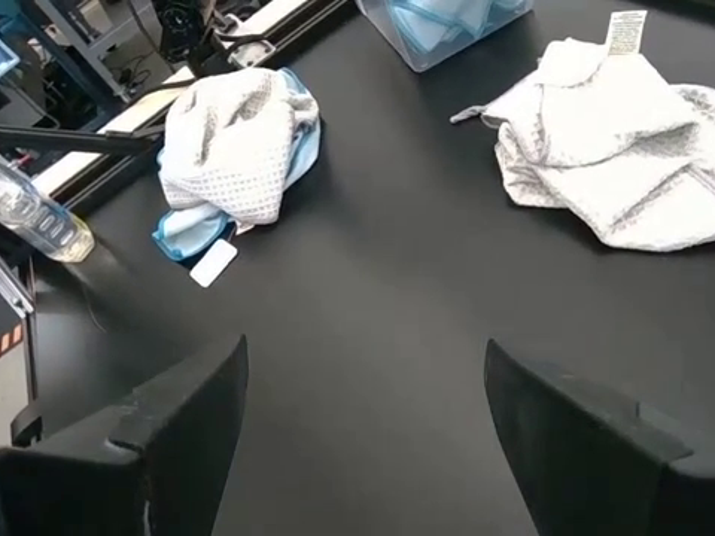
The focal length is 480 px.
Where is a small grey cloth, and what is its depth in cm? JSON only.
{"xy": [645, 154], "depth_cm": 33.0}
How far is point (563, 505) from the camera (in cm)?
7.7
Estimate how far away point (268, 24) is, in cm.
72.4
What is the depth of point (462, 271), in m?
0.379
